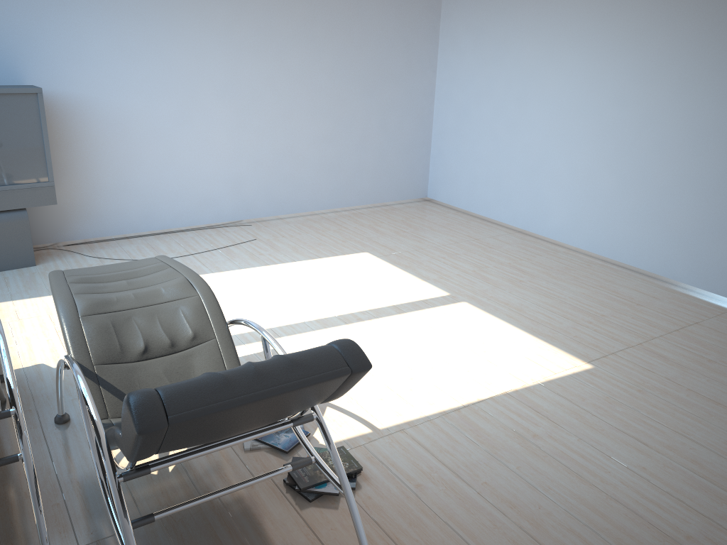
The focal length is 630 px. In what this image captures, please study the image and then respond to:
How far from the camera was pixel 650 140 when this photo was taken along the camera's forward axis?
17.9 ft

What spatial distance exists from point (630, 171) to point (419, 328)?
270 centimetres

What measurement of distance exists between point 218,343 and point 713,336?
3.53 m

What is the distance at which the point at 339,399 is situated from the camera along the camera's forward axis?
11.6ft

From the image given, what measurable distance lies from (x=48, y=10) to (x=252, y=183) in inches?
94.5

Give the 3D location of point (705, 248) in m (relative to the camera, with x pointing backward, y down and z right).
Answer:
(-5.21, -0.20, 2.83)

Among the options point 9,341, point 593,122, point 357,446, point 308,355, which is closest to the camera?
point 308,355

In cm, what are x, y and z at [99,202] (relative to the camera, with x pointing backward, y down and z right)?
(-591, -66, -248)

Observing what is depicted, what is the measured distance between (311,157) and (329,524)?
5.00 m

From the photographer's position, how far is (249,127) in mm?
6503

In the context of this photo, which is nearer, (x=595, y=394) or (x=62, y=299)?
(x=62, y=299)

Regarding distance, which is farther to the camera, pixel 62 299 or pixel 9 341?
pixel 9 341

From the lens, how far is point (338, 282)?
5225mm

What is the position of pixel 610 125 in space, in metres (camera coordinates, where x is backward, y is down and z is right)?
(-5.76, -1.35, 2.26)

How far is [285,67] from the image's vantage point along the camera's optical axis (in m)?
6.52

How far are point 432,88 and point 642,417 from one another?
5209 millimetres

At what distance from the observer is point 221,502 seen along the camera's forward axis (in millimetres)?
2700

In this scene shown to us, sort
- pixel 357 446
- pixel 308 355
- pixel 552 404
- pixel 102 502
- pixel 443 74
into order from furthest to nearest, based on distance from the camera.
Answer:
pixel 443 74 > pixel 552 404 > pixel 357 446 > pixel 102 502 > pixel 308 355

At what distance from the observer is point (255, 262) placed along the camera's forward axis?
18.5ft

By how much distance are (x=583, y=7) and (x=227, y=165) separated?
3746 mm

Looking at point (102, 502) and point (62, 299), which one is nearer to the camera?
point (102, 502)

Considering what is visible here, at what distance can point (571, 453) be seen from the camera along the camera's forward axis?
3124 millimetres

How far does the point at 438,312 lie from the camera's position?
472 cm
